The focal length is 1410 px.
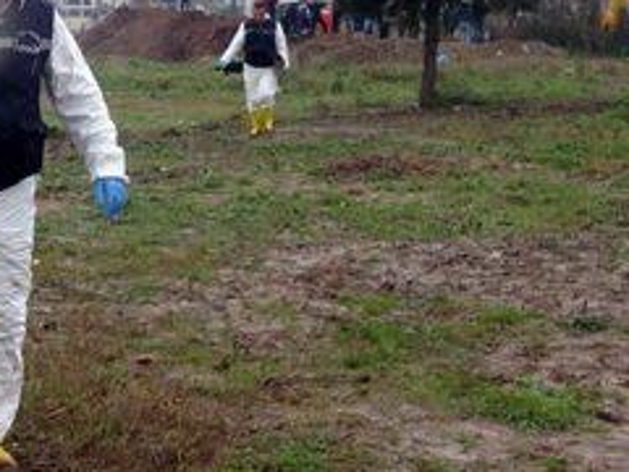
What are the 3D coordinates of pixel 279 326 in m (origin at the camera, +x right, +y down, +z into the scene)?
(-0.18, 0.46, 7.25)

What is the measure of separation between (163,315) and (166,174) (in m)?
6.09

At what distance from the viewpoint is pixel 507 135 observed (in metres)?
16.6

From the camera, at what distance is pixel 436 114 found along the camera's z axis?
1994 centimetres

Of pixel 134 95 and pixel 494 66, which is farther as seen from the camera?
pixel 494 66

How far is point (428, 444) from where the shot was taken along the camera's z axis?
17.6 ft

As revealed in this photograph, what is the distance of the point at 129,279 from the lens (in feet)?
27.3

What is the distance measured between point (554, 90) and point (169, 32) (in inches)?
1017

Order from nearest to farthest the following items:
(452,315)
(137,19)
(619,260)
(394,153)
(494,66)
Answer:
(452,315), (619,260), (394,153), (494,66), (137,19)

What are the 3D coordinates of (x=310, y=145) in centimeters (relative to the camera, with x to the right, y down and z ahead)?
(-5, -101, 1574)

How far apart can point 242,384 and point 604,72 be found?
23575 millimetres

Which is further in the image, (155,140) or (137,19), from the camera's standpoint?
(137,19)

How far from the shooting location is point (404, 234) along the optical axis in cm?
1005

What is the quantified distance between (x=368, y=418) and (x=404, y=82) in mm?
22007

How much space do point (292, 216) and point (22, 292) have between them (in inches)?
237

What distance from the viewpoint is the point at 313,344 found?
687 centimetres

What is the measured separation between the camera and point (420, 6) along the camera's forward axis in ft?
67.2

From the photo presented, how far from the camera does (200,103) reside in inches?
937

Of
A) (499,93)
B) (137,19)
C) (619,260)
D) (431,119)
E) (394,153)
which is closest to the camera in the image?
(619,260)

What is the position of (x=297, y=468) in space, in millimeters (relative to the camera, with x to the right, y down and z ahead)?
(-63, 809, 4997)

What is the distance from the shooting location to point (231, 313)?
7.52 metres

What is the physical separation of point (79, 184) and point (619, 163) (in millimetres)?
5151

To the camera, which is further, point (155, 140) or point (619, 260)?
point (155, 140)
